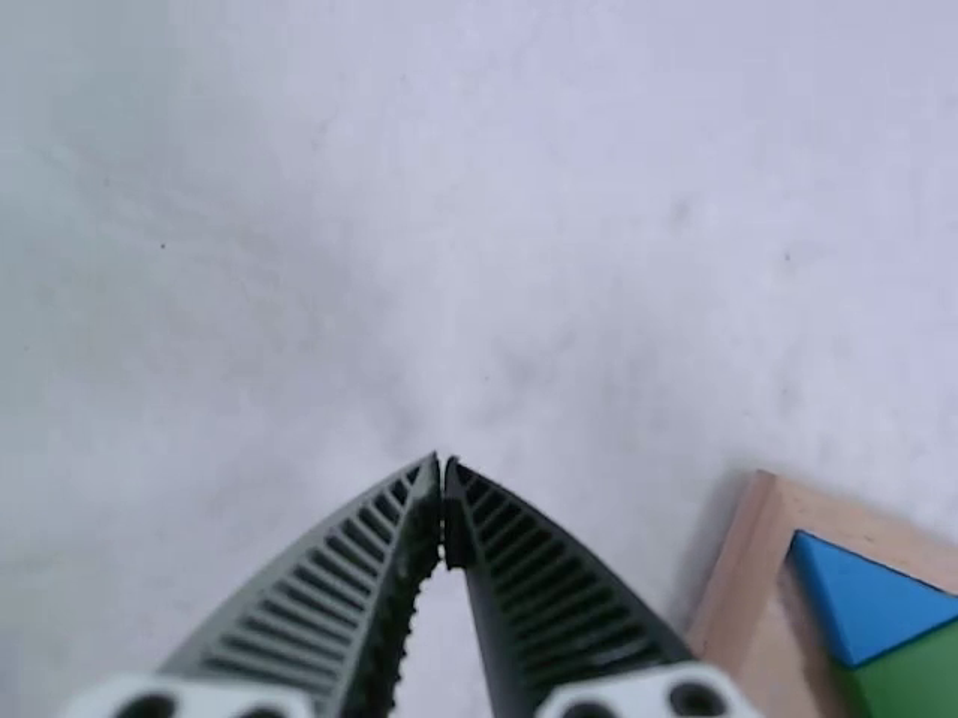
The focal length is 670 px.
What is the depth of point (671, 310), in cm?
15.8
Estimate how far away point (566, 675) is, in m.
0.081
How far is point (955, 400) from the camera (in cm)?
16.5
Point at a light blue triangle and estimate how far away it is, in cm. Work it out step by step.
Location: (873, 606)
Edges: (840, 659), (880, 564)
Size in the image = √((880 − 840)² + (659 − 564)²) = 103 px
Physical size ≈ 2.3 cm
Depth = focal length × physical size / size in the image = 670 × 2.3 / 103 = 15.0 cm
